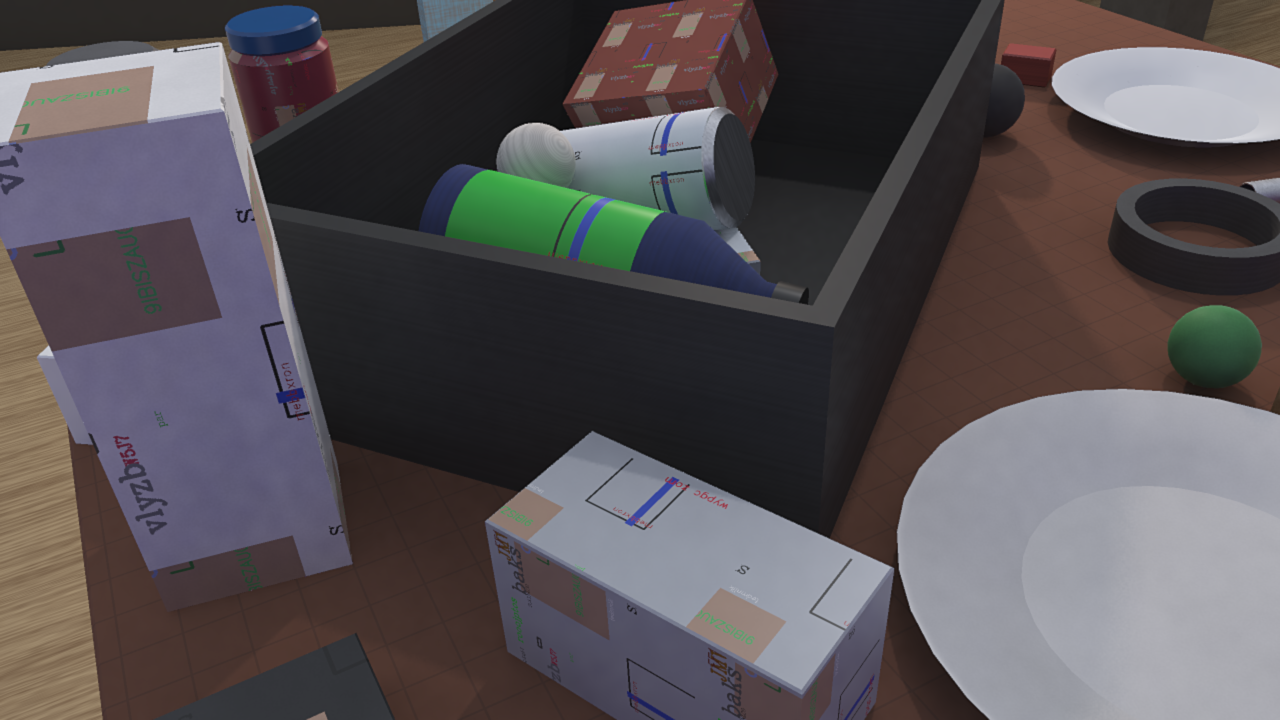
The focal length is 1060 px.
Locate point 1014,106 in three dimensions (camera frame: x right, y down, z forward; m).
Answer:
(0.258, -0.175, 0.729)

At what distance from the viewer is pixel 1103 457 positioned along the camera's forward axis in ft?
1.52

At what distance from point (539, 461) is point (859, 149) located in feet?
1.29

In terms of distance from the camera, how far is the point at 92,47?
0.63m

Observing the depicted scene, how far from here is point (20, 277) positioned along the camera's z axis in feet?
1.09

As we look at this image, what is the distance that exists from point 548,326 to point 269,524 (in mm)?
135

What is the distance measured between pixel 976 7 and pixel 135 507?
1.796ft

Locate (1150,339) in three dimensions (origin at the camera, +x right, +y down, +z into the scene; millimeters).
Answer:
(265, -11, 549)

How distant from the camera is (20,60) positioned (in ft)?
12.07

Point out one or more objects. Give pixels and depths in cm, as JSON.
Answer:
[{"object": "ball", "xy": [1214, 346], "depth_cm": 49.0}, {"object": "box", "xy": [171, 316], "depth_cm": 35.6}]

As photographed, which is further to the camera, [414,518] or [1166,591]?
[414,518]

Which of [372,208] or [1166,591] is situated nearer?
[1166,591]

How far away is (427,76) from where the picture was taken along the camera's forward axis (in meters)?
0.61

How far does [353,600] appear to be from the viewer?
425mm

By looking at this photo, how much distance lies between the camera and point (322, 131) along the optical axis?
1.751 feet

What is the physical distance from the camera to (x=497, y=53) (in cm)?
67.1

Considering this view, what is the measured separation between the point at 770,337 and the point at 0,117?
25.6 cm

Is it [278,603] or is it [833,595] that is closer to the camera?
[833,595]
